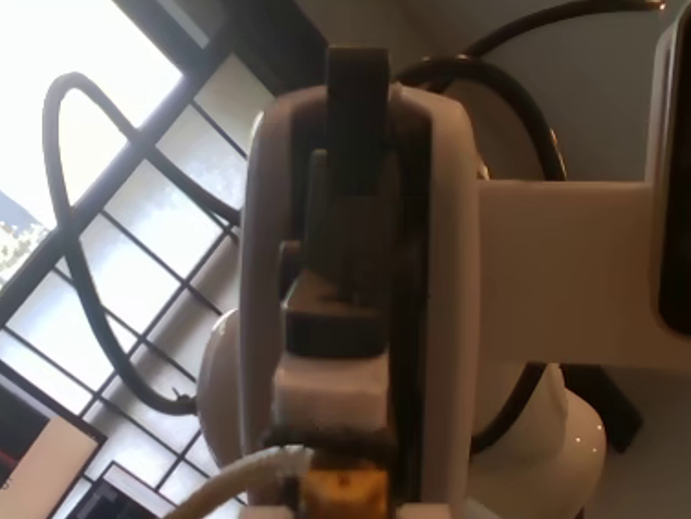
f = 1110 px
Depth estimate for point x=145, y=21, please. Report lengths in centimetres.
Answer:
334.0 cm.
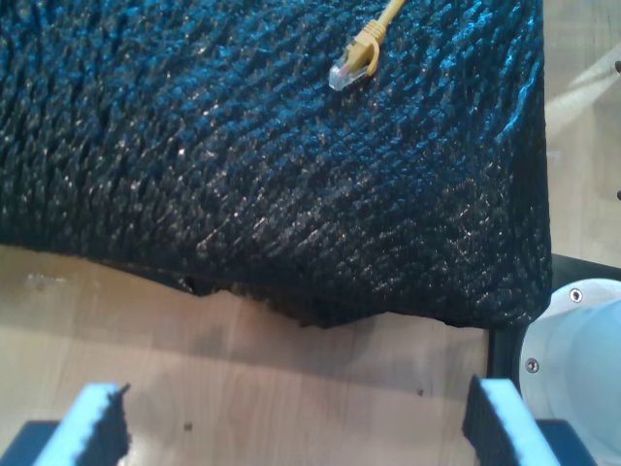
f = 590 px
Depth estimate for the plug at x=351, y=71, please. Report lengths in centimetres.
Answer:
27.6 cm.
